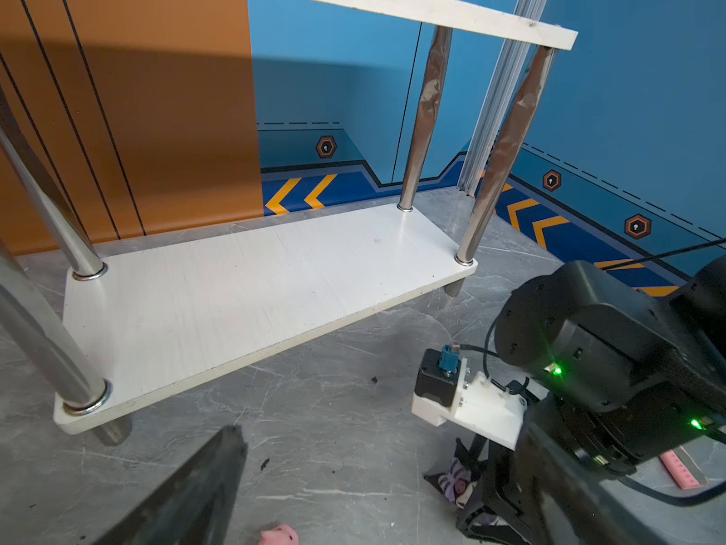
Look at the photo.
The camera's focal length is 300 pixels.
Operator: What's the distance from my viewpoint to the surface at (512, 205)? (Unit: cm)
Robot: 79.8 cm
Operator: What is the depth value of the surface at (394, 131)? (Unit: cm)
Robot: 68.4 cm
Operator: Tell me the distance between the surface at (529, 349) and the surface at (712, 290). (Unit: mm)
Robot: 108 mm
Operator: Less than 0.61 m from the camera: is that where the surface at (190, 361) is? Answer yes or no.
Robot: yes
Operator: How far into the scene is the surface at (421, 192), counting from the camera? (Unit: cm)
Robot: 78.9 cm
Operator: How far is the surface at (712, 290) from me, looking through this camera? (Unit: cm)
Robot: 16.2 cm
